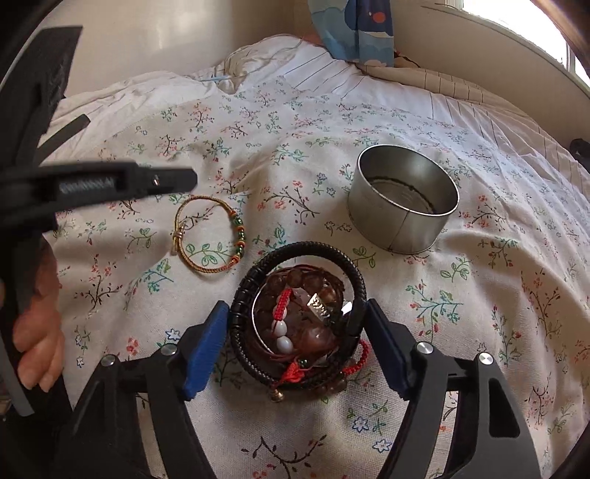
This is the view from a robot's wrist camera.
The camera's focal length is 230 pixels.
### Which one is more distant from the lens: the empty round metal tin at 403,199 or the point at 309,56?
the point at 309,56

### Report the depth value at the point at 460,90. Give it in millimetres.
479 mm

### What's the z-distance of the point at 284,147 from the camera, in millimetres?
254 mm

